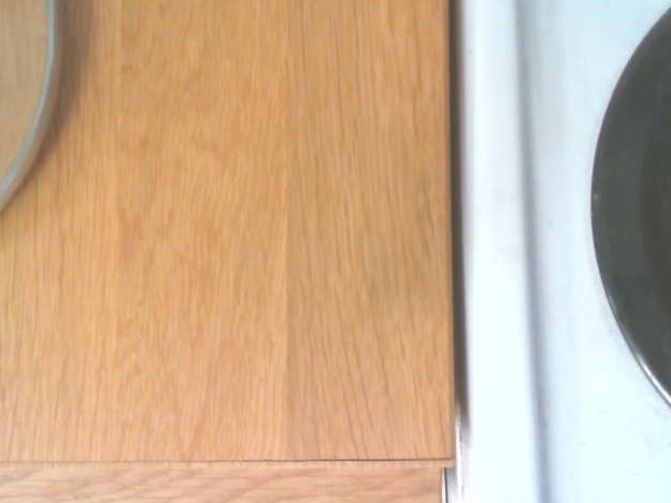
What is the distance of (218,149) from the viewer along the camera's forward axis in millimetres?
207

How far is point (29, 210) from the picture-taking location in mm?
207

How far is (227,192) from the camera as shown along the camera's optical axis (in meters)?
0.205

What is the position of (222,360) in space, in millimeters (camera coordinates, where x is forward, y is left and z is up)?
(199, 35, -33)

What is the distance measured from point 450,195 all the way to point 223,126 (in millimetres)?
75

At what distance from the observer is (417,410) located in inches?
7.69

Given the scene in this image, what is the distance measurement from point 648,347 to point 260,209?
0.409 feet

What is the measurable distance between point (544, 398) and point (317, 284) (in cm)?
7.8

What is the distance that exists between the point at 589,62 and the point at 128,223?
0.509 feet

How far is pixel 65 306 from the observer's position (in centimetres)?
20.4

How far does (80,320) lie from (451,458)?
12.0 centimetres

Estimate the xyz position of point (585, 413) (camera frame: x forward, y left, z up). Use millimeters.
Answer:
(201, -76, -50)

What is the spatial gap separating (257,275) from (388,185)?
0.163 ft

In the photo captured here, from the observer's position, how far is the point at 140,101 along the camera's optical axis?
20.9 centimetres

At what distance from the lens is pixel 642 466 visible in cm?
20.0

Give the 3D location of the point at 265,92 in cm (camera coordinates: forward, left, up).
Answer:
(20.8, 2.2, 5.1)

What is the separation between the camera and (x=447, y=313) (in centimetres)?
19.9

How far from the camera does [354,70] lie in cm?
20.7
